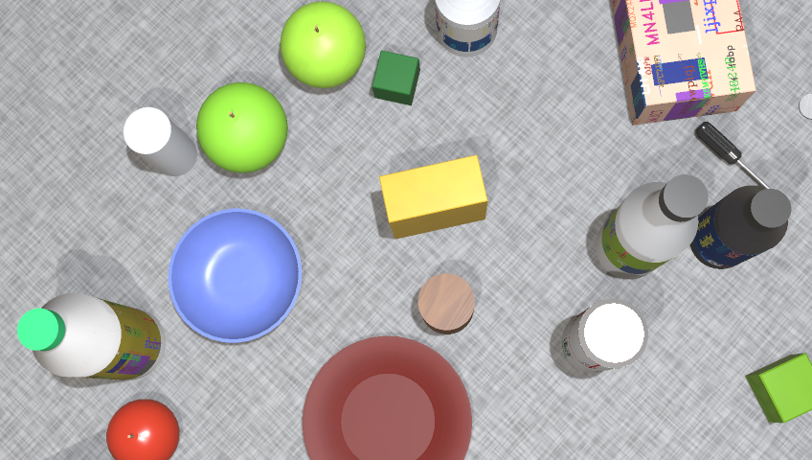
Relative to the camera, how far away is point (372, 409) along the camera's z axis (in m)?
0.893

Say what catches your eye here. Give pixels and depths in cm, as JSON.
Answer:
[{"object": "plate", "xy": [387, 404], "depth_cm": 89.3}, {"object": "can", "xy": [605, 336], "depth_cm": 76.4}]

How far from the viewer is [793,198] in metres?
0.908

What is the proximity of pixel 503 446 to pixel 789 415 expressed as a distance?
0.792 feet

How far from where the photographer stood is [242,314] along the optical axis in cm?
91.2

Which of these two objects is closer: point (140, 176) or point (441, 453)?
point (441, 453)

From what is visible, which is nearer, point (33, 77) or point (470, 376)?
point (470, 376)

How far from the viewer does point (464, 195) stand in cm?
83.3

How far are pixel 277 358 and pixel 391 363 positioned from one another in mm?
104

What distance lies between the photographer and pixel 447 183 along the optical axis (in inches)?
32.90

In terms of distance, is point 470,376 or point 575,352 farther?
point 470,376

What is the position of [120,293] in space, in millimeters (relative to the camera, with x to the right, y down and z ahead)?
(-264, 59, 926)

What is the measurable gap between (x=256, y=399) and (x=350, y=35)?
1.102 ft

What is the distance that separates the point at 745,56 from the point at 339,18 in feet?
1.164

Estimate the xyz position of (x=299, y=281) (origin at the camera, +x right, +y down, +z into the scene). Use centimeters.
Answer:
(-9.4, 4.5, 88.6)

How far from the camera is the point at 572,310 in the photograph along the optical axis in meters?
0.902

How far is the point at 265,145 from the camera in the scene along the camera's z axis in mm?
880

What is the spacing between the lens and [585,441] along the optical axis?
88.3 cm
